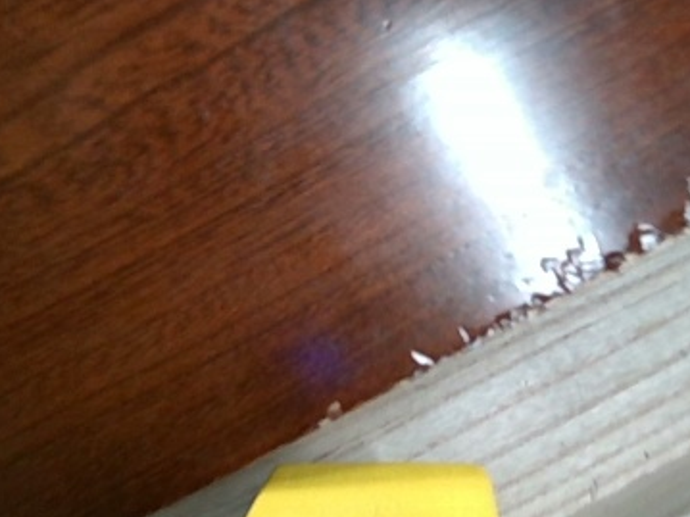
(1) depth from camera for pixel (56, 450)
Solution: Maybe 157 millimetres.
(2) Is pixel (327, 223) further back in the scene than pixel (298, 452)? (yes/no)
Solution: No
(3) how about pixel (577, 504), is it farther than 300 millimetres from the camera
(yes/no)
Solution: No
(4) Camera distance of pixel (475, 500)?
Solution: I'd estimate 148 millimetres.
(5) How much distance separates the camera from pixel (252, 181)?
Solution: 160 millimetres.
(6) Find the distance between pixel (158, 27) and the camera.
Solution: It's roughly 163 millimetres from the lens.
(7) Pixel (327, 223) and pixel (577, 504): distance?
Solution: I'd say 146 millimetres.
